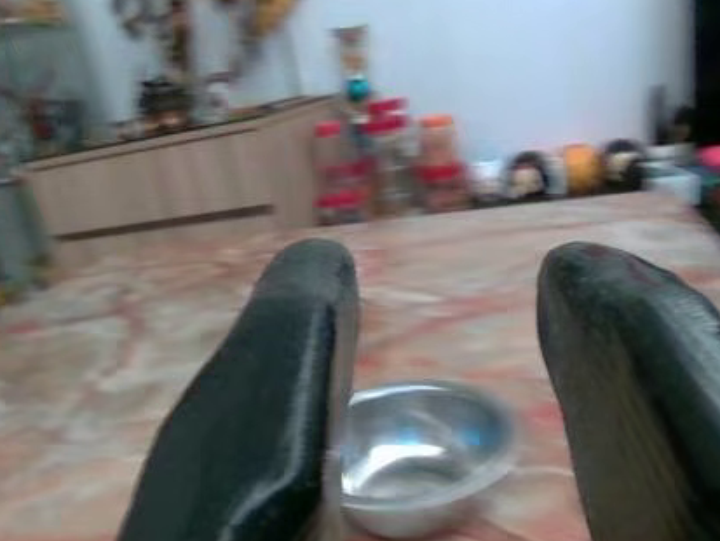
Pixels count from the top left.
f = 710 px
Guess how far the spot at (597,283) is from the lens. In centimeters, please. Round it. 8 cm
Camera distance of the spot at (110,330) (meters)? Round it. 0.78 m
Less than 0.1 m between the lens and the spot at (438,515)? no
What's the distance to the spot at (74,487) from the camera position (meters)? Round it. 0.45 m
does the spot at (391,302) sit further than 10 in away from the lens yes
